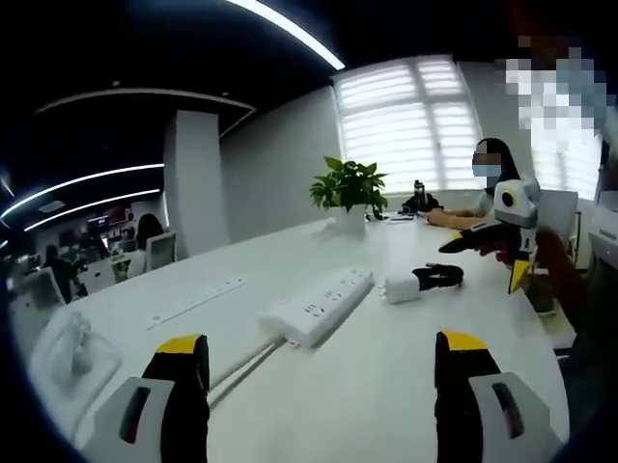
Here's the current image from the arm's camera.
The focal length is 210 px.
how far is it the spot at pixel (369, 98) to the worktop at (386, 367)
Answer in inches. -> 106.5 inches
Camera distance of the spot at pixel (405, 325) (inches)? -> 9.0 inches
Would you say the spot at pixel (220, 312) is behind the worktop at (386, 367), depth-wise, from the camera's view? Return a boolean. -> true
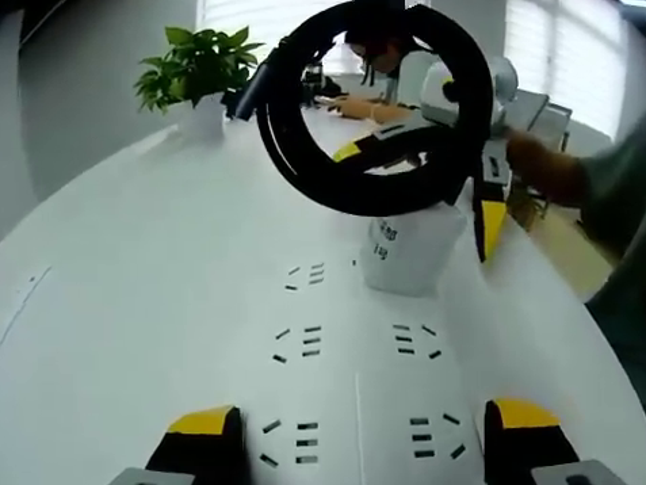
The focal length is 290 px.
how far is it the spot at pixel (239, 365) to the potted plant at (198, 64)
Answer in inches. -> 29.4 inches
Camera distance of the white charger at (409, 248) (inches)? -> 5.1 inches
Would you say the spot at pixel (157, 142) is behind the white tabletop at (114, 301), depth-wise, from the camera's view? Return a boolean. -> true
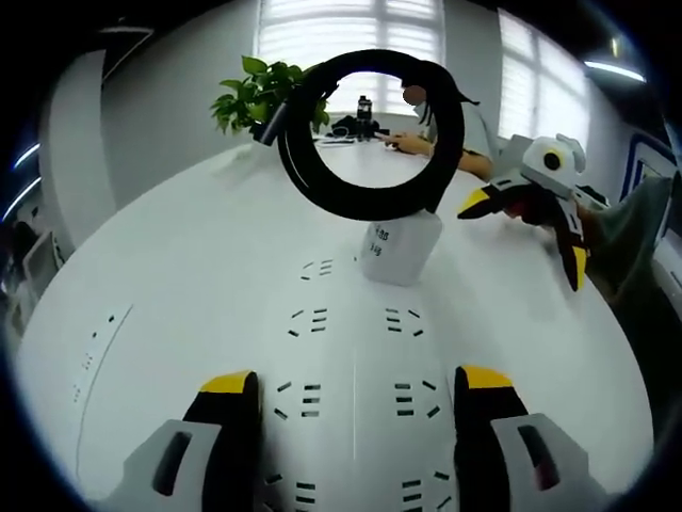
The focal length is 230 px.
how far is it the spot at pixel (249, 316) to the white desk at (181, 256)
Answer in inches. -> 5.9 inches
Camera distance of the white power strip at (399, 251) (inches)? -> 5.2 inches
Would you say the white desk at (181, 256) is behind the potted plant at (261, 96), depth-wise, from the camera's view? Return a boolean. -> false
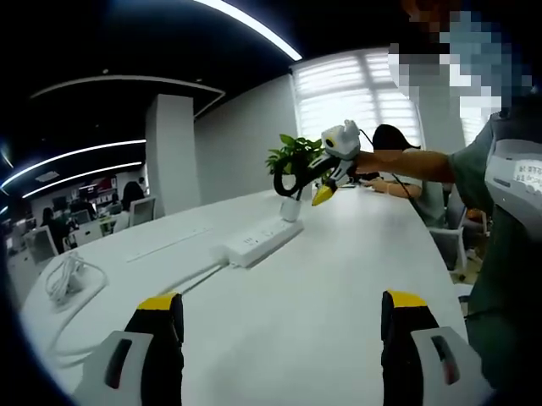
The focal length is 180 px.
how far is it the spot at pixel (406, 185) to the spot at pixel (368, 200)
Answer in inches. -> 8.3 inches
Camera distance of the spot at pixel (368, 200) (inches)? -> 25.6 inches
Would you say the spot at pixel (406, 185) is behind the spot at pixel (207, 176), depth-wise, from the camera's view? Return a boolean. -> false
